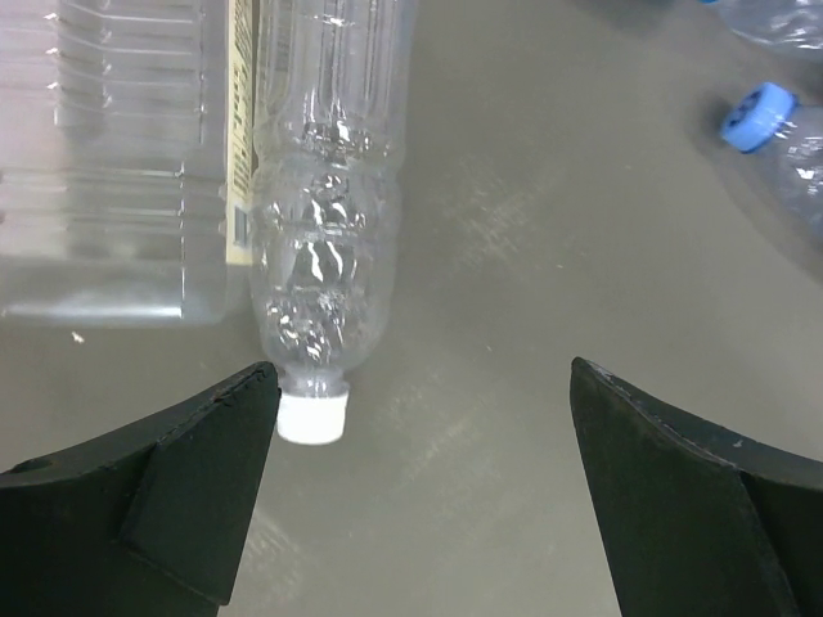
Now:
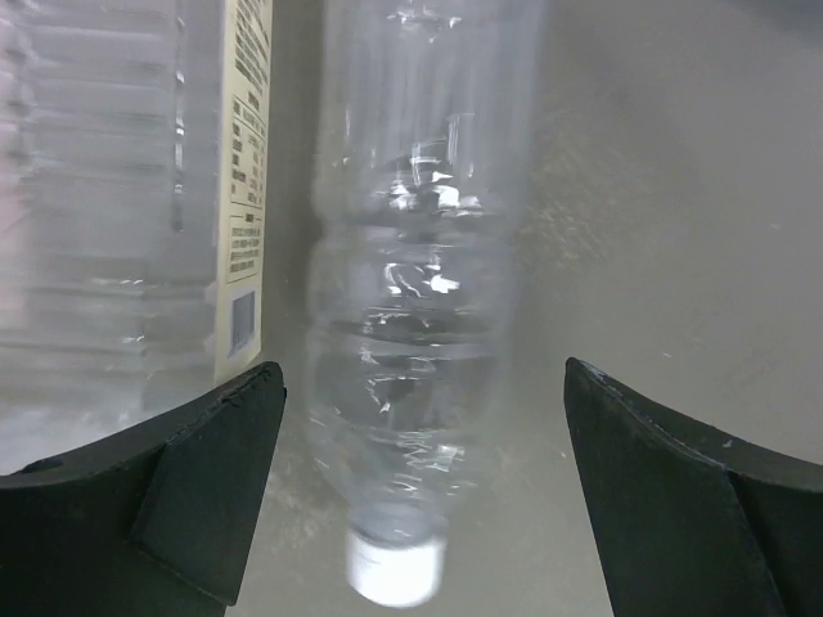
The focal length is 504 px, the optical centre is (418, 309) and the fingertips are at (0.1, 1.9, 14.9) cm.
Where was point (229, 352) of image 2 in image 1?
[233, 243]
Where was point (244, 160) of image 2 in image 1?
[240, 109]
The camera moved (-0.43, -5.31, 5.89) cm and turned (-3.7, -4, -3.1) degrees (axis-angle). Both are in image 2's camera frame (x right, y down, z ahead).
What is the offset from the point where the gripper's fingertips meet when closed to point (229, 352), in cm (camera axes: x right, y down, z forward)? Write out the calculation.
Match in image 1: (233, 243)
Lens distortion: small
Corrected for the turn = (233, 243) rotated by (3.7, 4, 3.1) degrees = (275, 203)
Shift in y = 203 - 352 = -149 px
Pixels from centre = 203 - 309 = -106 px
Depth = (focal length * move down - pixels from centre * move ahead) / shift = (504 * (-5.31) - (-106) * 5.89) / (-149) = (-2676.24 - (-624.34)) / (-149) = -2051.9 / (-149) = 13.8 cm
Right of the camera = (x - centre x) * depth / focal length = (229 - 418) * 13.8 / 504 = -5.2 cm
Down from the camera = (y - centre y) * depth / focal length = (352 - 309) * 13.8 / 504 = 1.2 cm
From the fingertips = (right, down, depth) - fingertips = (-5.2, 1.2, 13.8) - (0.1, 1.9, 14.9) = (-5.3, -0.7, -1.1) cm
Between the fingers? no
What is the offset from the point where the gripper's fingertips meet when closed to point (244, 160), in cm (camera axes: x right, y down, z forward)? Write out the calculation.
Match in image 1: (240, 109)
Lens distortion: small
Corrected for the turn = (240, 109) rotated by (3.7, 4, 3.1) degrees = (286, 67)
Shift in y = 67 - 160 = -93 px
Pixels from centre = 67 - 309 = -242 px
Depth = (focal length * move down - pixels from centre * move ahead) / shift = (504 * (-5.31) - (-242) * 5.89) / (-93) = (-2676.24 - (-1425.38)) / (-93) = -1250.86 / (-93) = 13.5 cm
Right of the camera = (x - centre x) * depth / focal length = (244 - 418) * 13.5 / 504 = -4.7 cm
Down from the camera = (y - centre y) * depth / focal length = (160 - 309) * 13.5 / 504 = -4.0 cm
From the fingertips = (right, down, depth) - fingertips = (-4.7, -4.0, 13.5) - (0.1, 1.9, 14.9) = (-4.8, -5.9, -1.4) cm
Between the fingers? no
